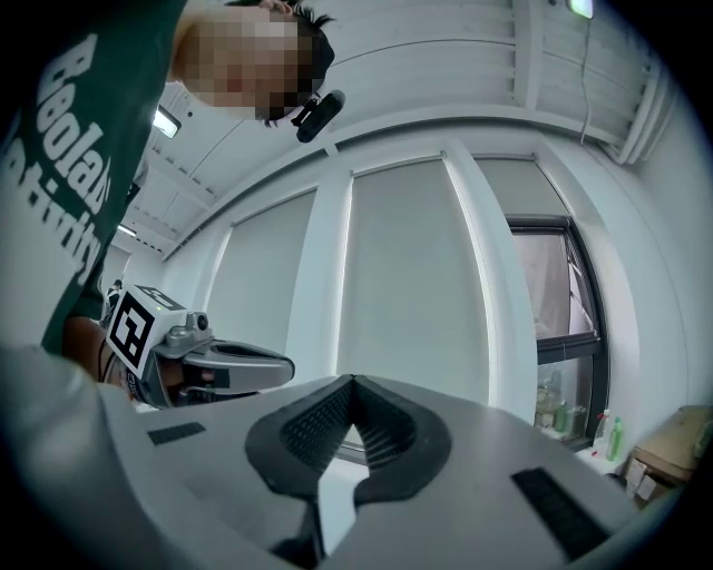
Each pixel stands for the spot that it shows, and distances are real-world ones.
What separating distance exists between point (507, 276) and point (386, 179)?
1.11 m

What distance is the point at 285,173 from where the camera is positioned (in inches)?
59.76

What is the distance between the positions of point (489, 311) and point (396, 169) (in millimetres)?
1236

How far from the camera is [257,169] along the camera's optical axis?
1.39 m

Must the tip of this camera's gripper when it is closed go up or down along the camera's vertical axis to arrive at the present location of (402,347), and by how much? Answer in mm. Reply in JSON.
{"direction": "down", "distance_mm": 227}

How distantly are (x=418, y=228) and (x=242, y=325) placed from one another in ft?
4.89

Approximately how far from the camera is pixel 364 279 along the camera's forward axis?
38.16 inches

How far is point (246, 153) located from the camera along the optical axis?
1298 millimetres

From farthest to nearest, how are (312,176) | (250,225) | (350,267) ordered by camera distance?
(250,225) → (312,176) → (350,267)

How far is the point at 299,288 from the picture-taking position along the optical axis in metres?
0.90

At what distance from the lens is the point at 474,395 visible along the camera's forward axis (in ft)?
1.91

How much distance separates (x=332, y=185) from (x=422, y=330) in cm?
115.6

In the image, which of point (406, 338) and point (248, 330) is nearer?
point (406, 338)

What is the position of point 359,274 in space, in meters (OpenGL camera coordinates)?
(0.014, 0.091, -0.995)

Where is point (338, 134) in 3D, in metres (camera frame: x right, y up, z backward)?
(-0.150, 1.249, -1.070)

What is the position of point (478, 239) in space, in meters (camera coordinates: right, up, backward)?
(0.613, 0.252, -0.729)

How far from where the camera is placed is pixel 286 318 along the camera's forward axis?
3.530ft

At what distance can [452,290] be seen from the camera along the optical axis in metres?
0.77

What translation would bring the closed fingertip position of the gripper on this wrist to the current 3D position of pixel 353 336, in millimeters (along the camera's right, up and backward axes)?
(-10, -198, -779)

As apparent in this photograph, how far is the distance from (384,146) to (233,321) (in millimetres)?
1912

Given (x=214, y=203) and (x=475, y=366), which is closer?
(x=475, y=366)

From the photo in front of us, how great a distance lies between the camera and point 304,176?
1368mm

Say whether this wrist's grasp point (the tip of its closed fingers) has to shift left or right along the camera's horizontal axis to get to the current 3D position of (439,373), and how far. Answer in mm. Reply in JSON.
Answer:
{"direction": "right", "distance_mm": 380}

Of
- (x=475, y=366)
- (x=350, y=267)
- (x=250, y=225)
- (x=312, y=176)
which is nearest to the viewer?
(x=475, y=366)

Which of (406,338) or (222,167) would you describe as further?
(222,167)

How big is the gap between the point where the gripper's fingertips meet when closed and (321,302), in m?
0.74

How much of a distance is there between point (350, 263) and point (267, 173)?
4.557 feet
